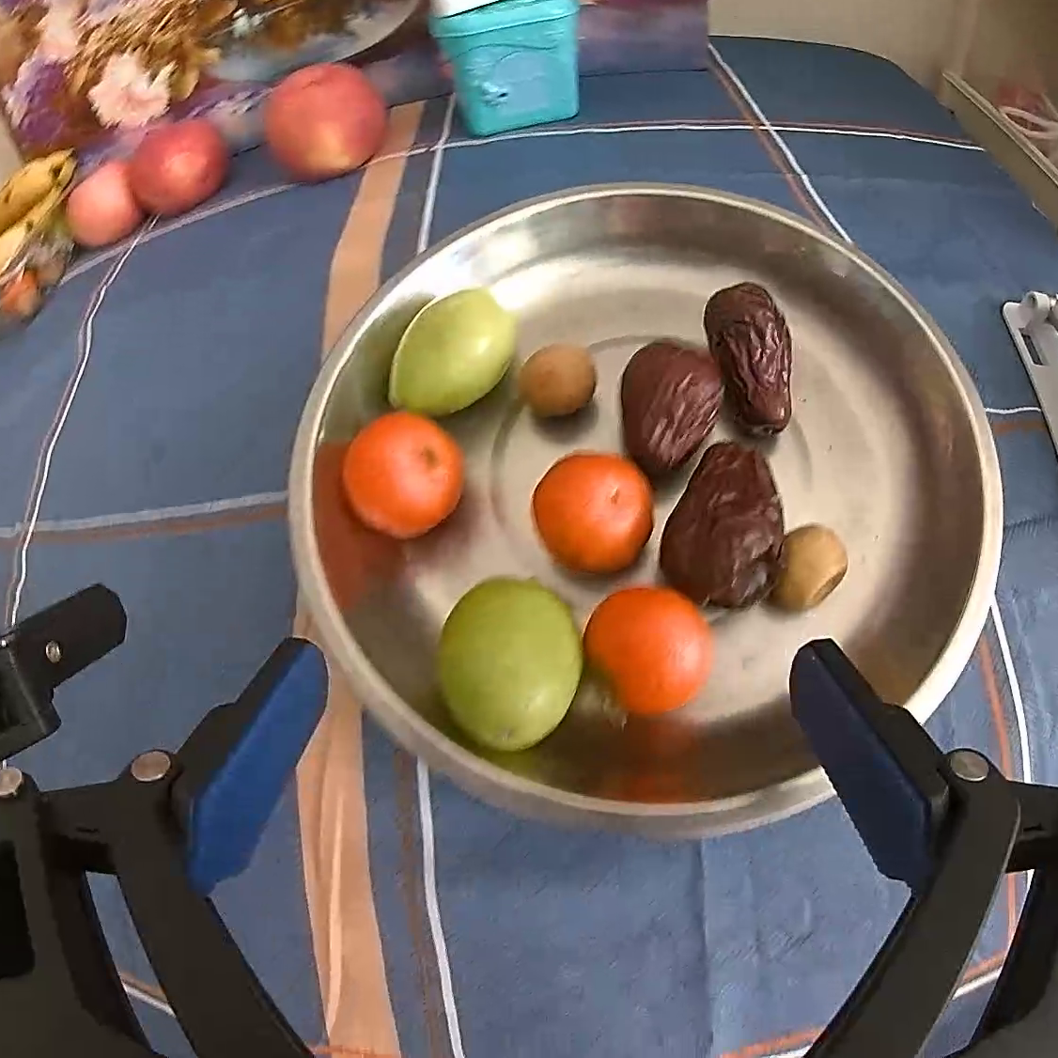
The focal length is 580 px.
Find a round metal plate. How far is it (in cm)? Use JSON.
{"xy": [883, 453], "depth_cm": 18.0}
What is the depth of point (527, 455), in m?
0.199
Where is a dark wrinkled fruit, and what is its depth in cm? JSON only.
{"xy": [722, 538], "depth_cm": 14.6}
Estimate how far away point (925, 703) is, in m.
0.119
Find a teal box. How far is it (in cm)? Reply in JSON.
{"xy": [512, 54], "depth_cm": 25.0}
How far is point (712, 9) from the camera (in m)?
0.336
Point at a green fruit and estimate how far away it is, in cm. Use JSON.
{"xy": [507, 648], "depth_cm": 13.1}
